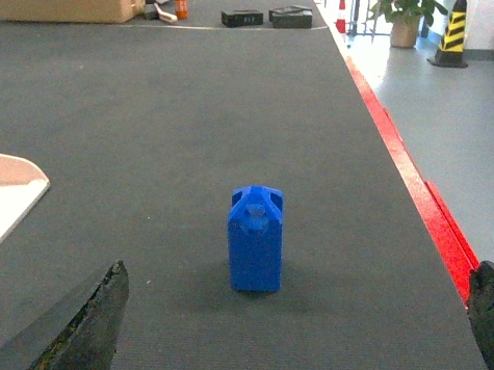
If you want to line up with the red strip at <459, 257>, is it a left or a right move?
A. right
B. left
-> A
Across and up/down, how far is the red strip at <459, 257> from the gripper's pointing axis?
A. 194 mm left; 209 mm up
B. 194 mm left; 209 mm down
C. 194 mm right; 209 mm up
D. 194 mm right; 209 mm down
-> D
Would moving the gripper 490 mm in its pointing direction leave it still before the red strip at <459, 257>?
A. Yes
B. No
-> B
